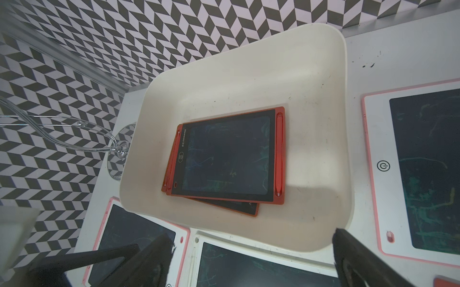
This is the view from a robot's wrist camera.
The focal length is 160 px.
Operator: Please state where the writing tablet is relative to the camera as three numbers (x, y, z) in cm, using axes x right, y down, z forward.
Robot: [-1.6, 2.1, 29.2]
